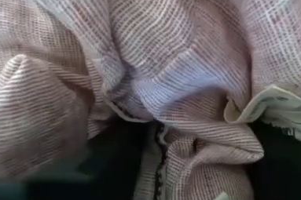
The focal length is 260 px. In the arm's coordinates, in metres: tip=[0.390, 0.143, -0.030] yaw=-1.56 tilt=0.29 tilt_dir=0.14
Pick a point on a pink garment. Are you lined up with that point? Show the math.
Pink garment: pixel (189, 141)
Where the gripper would land: (190, 130)
Error right in the image ≈ -0.002 m
Error up in the image ≈ 0.003 m
Image right, in the arm's axes = (cos(yaw), sin(yaw)) = (cos(-1.56), sin(-1.56)) = (0.011, -1.000)
Image up, in the arm's axes = (-sin(yaw), cos(yaw)) = (1.000, 0.011)
Move = error right × image right + error up × image up = -0.002 × (0.011, -1.000) + 0.003 × (1.000, 0.011) = (0.003, 0.002) m
Goal = tip + move = (0.390, 0.143) + (0.003, 0.002) = (0.393, 0.145) m
Distance to move = √(0.003² + 0.002²) = 0.004 m
Lined up (within 0.02 m)? 0.004 < 0.02, so yes
